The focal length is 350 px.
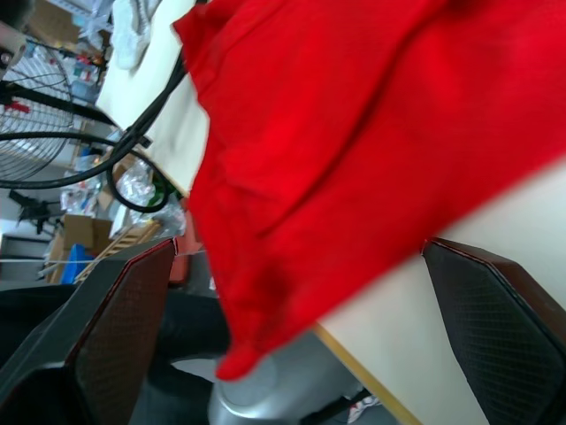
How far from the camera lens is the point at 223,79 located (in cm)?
19.5

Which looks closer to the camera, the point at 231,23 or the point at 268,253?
the point at 268,253

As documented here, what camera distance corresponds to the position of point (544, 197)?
0.08 m

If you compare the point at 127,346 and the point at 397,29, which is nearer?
the point at 127,346

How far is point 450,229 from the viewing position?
0.10 metres

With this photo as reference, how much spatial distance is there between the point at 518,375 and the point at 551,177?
0.157 ft

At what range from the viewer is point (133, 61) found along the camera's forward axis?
1.461ft

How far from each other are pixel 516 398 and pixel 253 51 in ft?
0.57

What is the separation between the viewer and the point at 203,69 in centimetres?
22.4

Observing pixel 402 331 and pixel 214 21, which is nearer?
pixel 402 331

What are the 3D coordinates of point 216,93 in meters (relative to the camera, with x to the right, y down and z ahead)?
(-0.038, -0.067, 0.198)

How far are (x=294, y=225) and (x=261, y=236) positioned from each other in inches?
0.73

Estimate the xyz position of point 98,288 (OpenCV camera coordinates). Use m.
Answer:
(-0.035, 0.015, 0.066)

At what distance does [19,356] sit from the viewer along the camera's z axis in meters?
0.06

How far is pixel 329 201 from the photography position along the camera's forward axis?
4.70 inches

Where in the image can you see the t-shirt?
(292,159)

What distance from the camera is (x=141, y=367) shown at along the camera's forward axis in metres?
0.08

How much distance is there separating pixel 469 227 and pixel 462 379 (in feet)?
0.13
